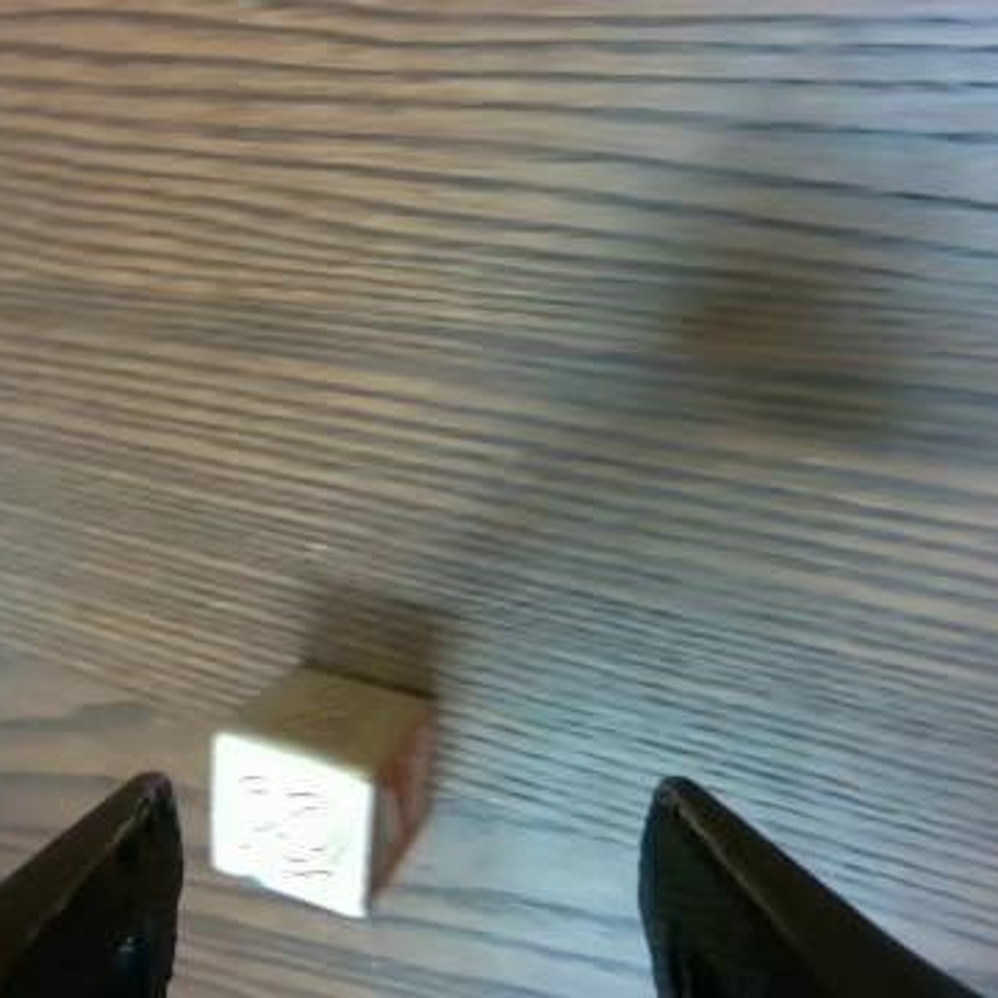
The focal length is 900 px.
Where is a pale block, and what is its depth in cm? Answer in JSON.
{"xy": [325, 747], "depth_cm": 15.4}
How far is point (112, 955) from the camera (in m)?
0.07
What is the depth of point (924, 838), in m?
0.14
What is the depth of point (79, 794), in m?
0.22
